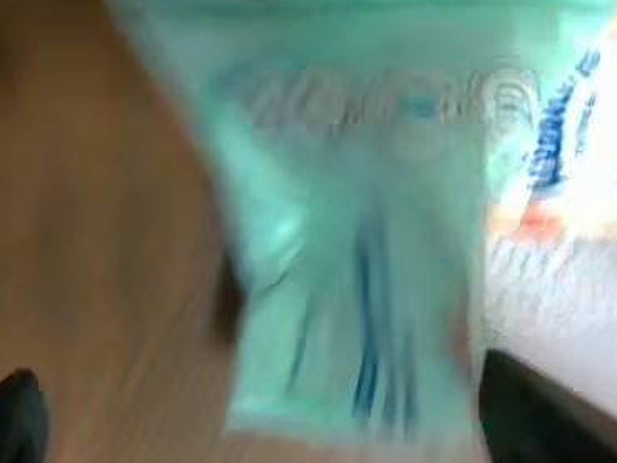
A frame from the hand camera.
The surface at (587, 279) appears at a camera distance of 16.3 centimeters.
Of the surface at (335, 114) and the surface at (99, 438), the one with the larger depth is the surface at (99, 438).
Of the surface at (321, 101) and the surface at (141, 147), the one in front from the camera's view is the surface at (321, 101).
The distance from the camera to the surface at (154, 422) comes out to 17.8 centimeters.
Along the camera's viewing axis, the surface at (567, 50) is 10.1 centimeters out.
